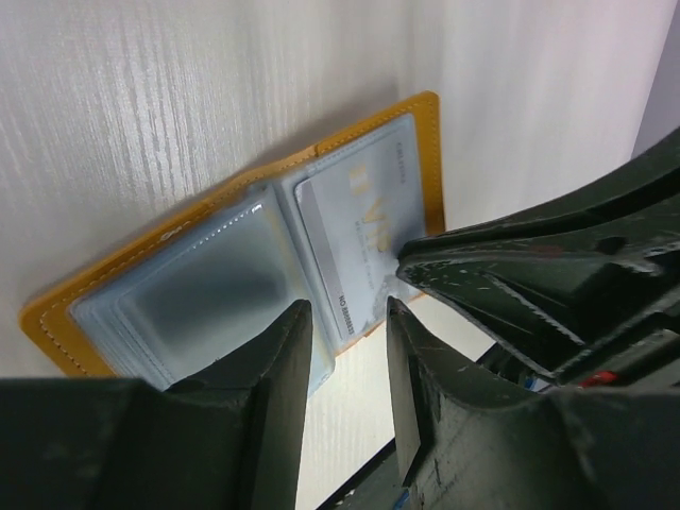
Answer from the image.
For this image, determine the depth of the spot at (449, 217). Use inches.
9.7 inches
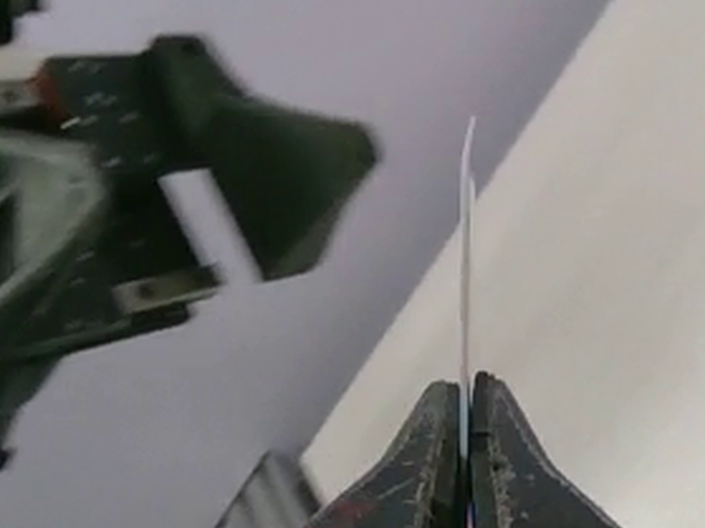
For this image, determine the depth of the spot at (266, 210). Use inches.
13.4 inches
